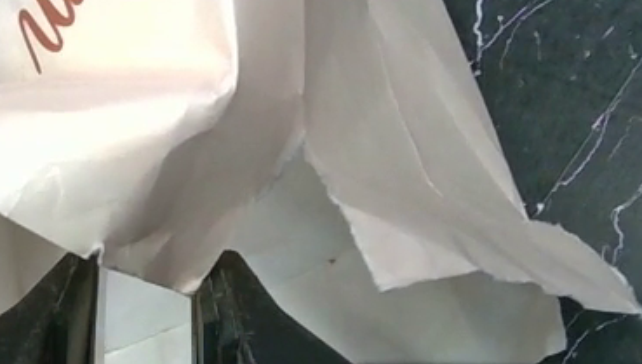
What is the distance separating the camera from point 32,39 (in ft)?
0.501

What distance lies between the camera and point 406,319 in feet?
0.822

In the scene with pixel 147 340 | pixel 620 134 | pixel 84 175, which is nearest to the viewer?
pixel 84 175

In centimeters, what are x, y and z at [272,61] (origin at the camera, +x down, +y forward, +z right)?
(-2.0, 12.4, -0.8)

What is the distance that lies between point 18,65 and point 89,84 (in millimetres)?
42

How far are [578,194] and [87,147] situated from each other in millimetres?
169

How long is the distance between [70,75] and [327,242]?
13.8 centimetres

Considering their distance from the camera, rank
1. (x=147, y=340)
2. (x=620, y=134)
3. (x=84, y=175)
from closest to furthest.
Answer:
1. (x=84, y=175)
2. (x=620, y=134)
3. (x=147, y=340)

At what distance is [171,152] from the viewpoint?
0.114 m

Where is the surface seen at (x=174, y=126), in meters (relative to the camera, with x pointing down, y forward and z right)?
(-0.008, 0.113, -0.022)

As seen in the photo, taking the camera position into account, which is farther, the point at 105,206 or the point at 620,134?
the point at 620,134

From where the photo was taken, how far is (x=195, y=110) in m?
0.115

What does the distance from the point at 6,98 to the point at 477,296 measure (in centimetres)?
16.4

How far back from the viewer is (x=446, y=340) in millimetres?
245

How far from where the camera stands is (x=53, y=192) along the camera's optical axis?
4.36 inches

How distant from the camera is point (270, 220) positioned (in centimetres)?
27.6

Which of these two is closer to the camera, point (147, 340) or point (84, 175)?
point (84, 175)

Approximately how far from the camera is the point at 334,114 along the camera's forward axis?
139 mm

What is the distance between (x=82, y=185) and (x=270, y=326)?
0.036 meters

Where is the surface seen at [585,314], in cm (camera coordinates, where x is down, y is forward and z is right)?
(3.8, 23.2, 7.4)

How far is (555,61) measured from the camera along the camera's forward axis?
24.8 cm

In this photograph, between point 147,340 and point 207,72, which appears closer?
point 207,72

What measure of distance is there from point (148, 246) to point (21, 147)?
0.092 ft
